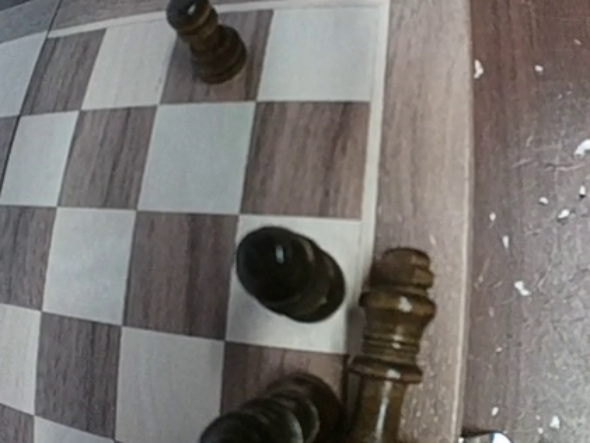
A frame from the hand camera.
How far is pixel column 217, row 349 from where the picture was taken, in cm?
10.8 cm or so.

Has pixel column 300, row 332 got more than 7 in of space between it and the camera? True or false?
false

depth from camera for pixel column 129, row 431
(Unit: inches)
Maybe 4.3 in.

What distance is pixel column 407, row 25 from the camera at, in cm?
Roughly 11.6 cm.

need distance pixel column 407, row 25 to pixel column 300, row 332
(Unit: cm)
About 8.3 cm, straight-line.

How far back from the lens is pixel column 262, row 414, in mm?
It's about 67 mm away.

